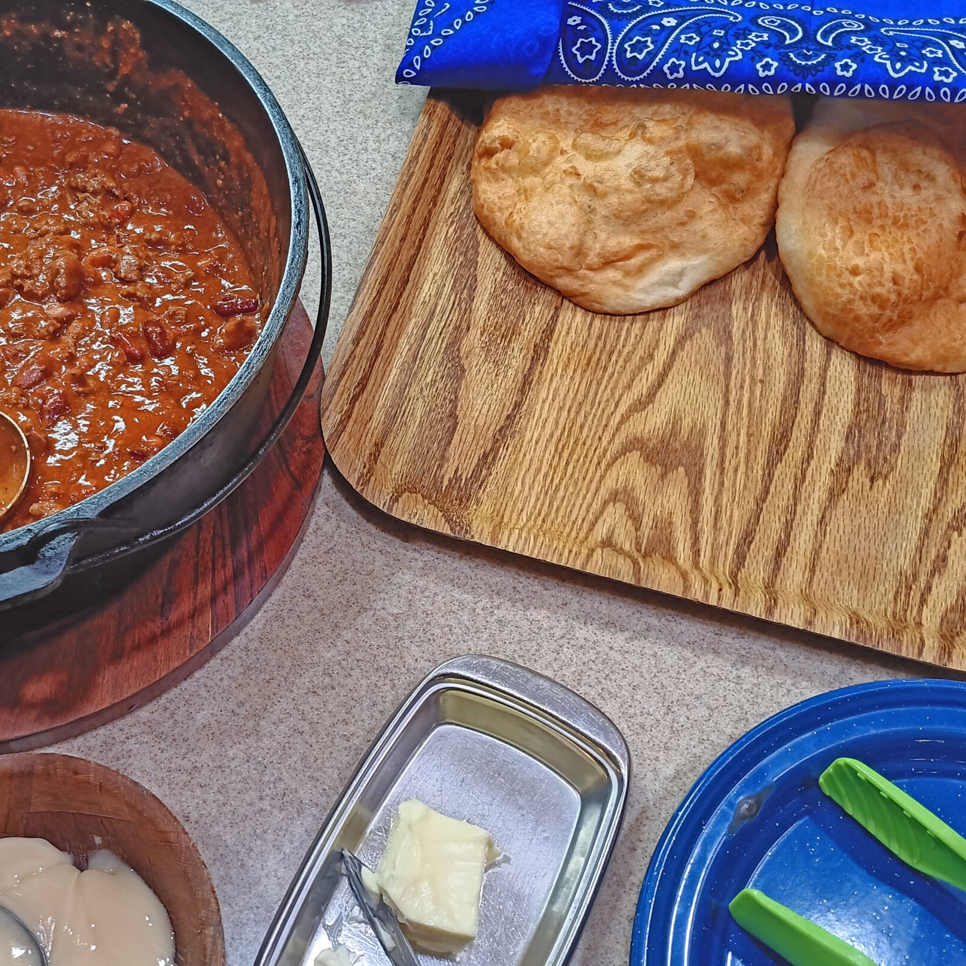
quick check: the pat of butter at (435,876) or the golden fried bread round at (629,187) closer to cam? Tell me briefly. That would be the pat of butter.
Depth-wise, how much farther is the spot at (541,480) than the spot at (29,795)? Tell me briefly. About 99 mm.
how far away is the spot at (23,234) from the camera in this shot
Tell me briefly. The depth is 596 mm.
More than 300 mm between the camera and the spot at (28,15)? yes
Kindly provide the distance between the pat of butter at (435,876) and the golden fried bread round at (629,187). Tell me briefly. Looks like 324 mm.
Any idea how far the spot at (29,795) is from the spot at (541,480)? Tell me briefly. I get 265 mm.
